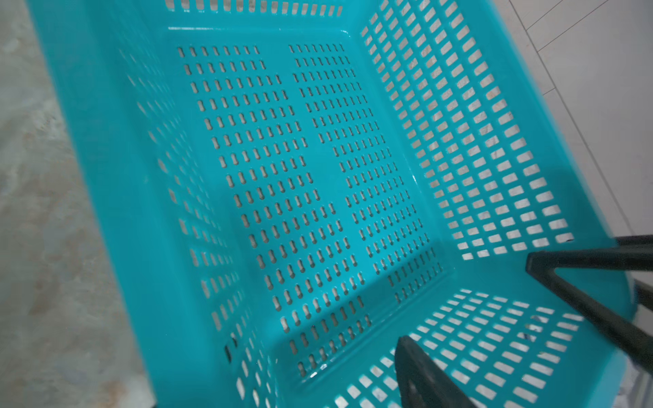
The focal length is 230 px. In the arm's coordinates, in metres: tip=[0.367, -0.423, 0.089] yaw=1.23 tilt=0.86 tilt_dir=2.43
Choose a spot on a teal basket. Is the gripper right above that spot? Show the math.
Teal basket: at (332, 179)
Where the gripper would land: (276, 323)
Offset right in the image: about 0.042 m
Offset up in the image: about 0.108 m
Image right, in the arm's axes = (cos(yaw), sin(yaw)) = (cos(1.23), sin(1.23)) = (0.334, 0.942)
Image up, in the arm's axes = (-sin(yaw), cos(yaw)) = (-0.942, 0.334)
Move = offset right * image right + offset up * image up = 0.042 * (0.334, 0.942) + 0.108 * (-0.942, 0.334) = (-0.088, 0.076) m
New position = tip + move = (0.367, -0.423) + (-0.088, 0.076) = (0.279, -0.347) m
Distance to move = sqrt((-0.088)^2 + 0.076^2) = 0.116 m
Lined up (within 0.02 m)? 0.116 >= 0.02, so no
